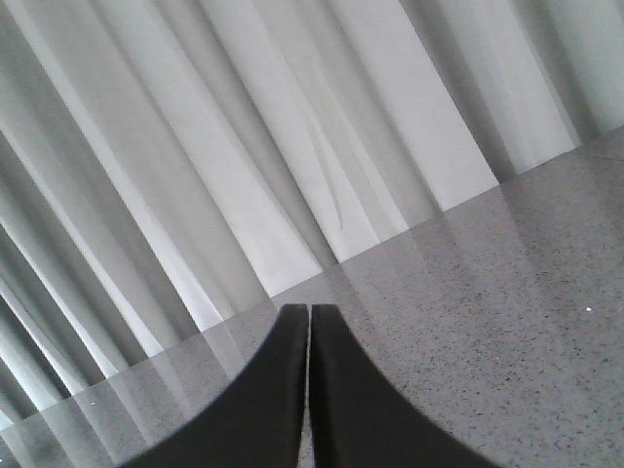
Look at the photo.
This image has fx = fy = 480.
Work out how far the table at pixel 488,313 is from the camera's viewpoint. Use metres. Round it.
0.41 m.

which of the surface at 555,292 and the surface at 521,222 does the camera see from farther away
The surface at 521,222.

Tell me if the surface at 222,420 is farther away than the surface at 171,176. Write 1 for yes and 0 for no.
0

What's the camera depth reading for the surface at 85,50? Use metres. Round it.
0.75 m.

